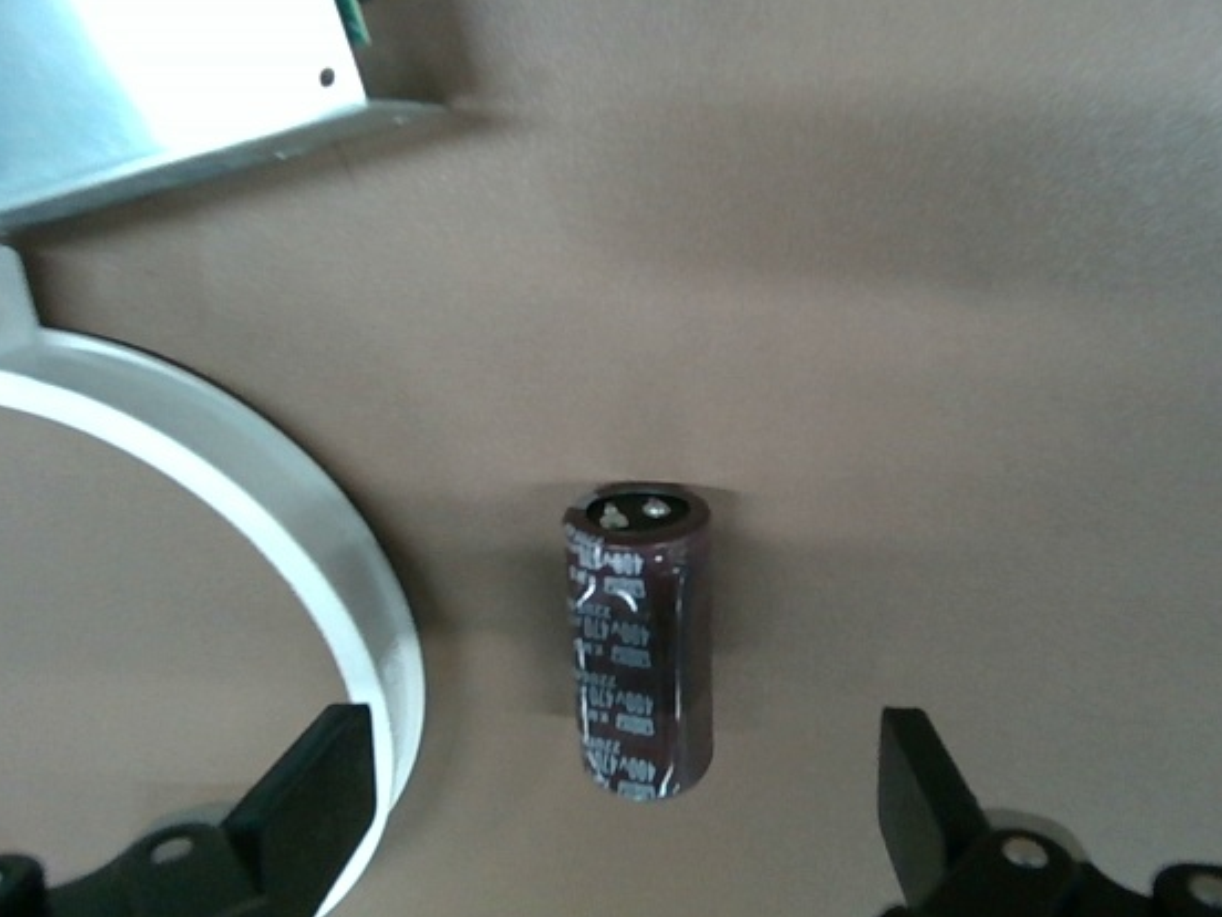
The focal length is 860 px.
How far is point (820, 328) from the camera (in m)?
0.174
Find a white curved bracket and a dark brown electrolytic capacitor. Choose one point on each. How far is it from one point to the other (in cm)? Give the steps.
White curved bracket: pixel (129, 399), depth ≈ 16.7 cm
Dark brown electrolytic capacitor: pixel (636, 537), depth ≈ 16.5 cm
Gap across the image ≈ 10.3 cm
Depth gap = 16.7 - 16.5 = 0.2 cm
Distance = sqrt(gap across the image^2 + depth gap^2) = sqrt(10.3^2 + 0.2^2) = 10.3 cm
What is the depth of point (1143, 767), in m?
0.206
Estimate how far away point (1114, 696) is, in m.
0.199
